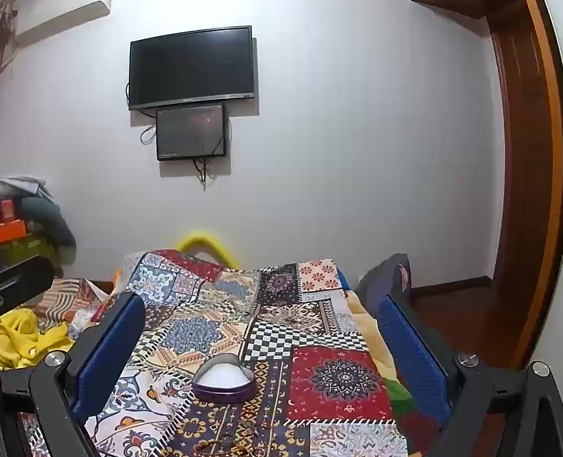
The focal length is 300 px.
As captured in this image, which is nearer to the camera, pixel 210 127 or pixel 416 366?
pixel 416 366

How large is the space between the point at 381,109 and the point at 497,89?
101.6cm

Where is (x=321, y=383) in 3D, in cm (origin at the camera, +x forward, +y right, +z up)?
(43.3, 6.8, -25.3)

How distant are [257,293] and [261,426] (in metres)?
0.620

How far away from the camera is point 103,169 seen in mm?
1550

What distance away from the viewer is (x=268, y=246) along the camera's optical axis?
172.1cm

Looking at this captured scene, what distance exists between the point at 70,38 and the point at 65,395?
2291mm

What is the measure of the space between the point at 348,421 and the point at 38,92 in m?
2.391

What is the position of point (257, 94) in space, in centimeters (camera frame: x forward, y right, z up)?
(152.4, -12.6, 74.3)

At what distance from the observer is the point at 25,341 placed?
0.518m

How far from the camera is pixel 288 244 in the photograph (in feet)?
5.660

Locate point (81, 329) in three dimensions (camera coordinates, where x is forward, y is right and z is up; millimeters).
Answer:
(702, -589, -313)

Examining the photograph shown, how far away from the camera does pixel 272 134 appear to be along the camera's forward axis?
158.0 cm

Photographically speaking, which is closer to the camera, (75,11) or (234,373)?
(234,373)

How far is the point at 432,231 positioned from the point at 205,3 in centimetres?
203.8

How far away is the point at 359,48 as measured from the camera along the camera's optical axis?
4.885 feet

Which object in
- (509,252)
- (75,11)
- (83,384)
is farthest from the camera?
(509,252)

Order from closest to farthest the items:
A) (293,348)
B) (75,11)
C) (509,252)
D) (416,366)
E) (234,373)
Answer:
(416,366)
(234,373)
(293,348)
(75,11)
(509,252)

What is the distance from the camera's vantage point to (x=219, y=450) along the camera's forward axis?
0.298 metres

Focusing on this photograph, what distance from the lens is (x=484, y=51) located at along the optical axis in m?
1.504

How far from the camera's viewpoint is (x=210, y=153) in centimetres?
151.3

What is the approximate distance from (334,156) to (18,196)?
6.283 feet

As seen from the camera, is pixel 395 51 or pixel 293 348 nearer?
pixel 293 348
